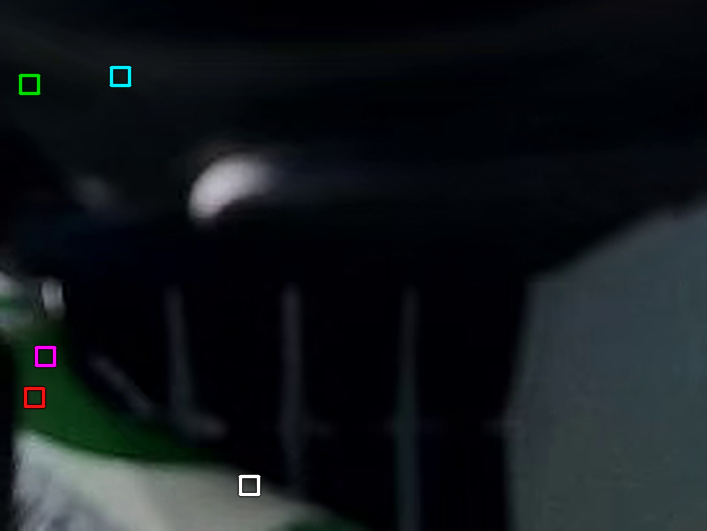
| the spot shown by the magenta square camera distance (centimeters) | 9 |
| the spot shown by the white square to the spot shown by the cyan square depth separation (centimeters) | 4 |
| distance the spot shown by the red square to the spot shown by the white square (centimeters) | 3 |
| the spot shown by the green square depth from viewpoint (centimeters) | 5 |
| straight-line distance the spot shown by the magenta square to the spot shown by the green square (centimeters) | 5 |
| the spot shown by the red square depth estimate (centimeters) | 9 |
